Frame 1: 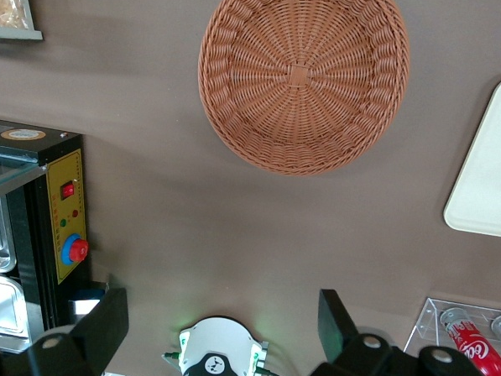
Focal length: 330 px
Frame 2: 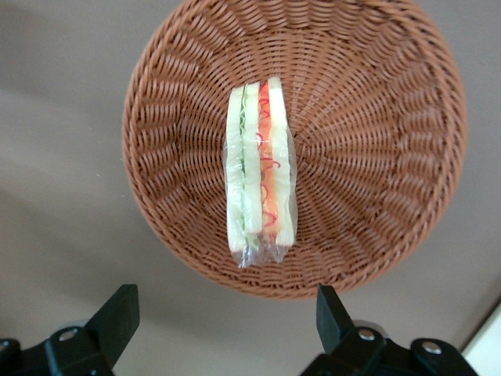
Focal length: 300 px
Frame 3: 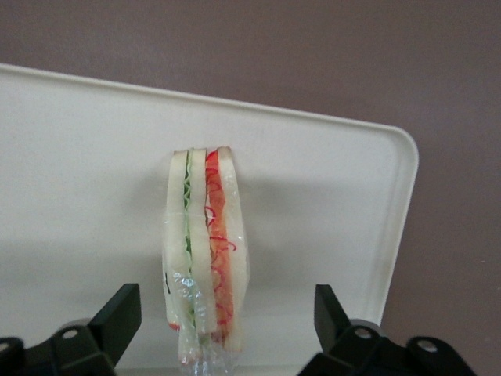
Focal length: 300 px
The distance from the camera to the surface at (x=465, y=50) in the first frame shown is 47.2 centimetres.
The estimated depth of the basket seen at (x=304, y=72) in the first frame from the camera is 49.6 centimetres.
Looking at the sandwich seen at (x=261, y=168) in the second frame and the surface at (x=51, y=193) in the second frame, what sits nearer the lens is the sandwich seen at (x=261, y=168) in the second frame.
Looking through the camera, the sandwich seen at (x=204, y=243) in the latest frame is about 18.3 centimetres away.
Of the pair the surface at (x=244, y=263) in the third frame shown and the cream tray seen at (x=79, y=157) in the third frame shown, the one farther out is the cream tray seen at (x=79, y=157) in the third frame shown.
